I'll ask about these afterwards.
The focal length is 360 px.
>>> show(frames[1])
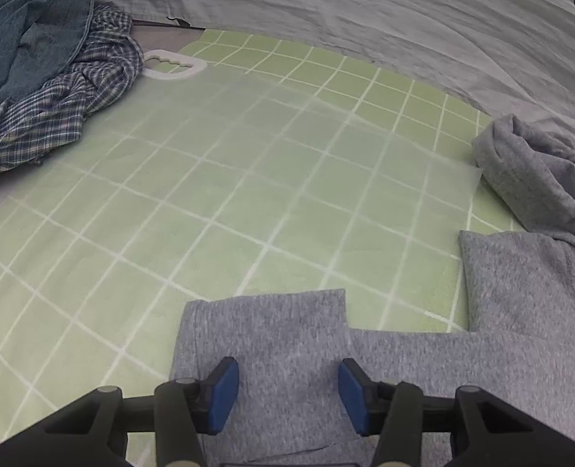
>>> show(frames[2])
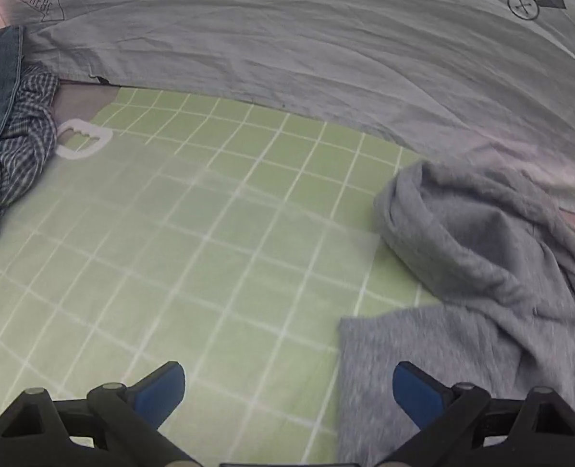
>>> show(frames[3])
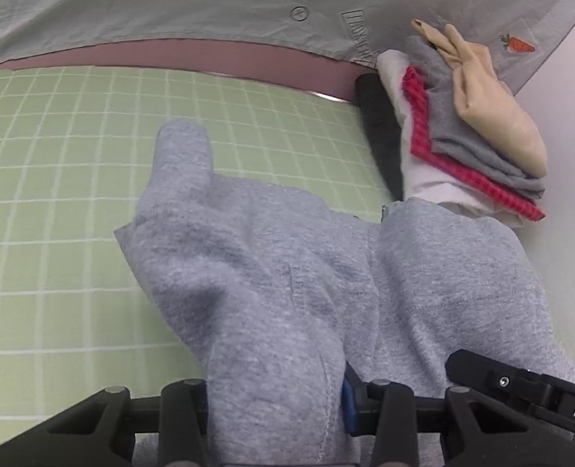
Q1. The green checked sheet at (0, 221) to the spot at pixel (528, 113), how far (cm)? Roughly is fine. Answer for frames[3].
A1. 82 centimetres

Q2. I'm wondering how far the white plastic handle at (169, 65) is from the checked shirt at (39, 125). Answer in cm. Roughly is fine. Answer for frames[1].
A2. 16 centimetres

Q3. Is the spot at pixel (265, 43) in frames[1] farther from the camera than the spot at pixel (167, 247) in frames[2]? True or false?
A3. true

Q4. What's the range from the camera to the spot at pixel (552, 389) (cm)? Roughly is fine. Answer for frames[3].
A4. 12 centimetres

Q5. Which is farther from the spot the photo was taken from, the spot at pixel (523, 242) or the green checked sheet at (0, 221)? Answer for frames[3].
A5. the spot at pixel (523, 242)

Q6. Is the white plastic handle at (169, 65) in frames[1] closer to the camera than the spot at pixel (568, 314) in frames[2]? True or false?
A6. false

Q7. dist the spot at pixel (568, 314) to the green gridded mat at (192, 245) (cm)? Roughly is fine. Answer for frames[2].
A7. 27 centimetres

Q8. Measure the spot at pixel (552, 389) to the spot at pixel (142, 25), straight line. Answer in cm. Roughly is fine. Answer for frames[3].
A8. 57 centimetres

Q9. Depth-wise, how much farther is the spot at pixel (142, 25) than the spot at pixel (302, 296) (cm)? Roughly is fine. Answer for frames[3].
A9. 28 centimetres

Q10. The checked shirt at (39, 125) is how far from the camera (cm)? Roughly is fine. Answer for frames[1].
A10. 23 centimetres

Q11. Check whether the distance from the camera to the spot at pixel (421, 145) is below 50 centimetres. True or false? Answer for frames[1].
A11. true

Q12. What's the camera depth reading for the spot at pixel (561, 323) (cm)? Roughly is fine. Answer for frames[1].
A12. 18 centimetres

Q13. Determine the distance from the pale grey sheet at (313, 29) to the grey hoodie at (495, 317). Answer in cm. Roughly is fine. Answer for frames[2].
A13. 30 centimetres

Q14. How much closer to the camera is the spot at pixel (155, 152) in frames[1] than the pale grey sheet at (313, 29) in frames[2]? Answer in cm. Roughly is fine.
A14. 6 centimetres

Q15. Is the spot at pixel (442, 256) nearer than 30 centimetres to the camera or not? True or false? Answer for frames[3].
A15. true

